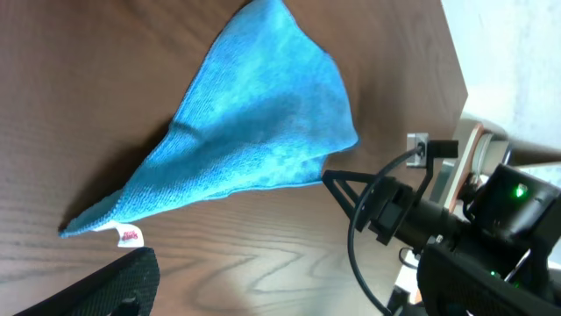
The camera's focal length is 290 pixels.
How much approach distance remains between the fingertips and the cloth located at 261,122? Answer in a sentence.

The remaining forward travel before the fingers are even with the cloth located at 261,122 is 18.8 cm.

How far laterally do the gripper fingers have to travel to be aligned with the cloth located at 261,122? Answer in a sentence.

Centering the tool tip on the cloth located at 261,122 calls for a sideways translation of 1.9 cm left.

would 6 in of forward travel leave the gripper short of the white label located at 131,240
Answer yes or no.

no

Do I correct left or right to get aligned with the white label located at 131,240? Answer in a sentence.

In this image, the white label located at 131,240 sits on the gripper's left.

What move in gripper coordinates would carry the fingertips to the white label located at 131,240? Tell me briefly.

You'd move 11.1 cm left, 7.4 cm down and 9.1 cm forward.

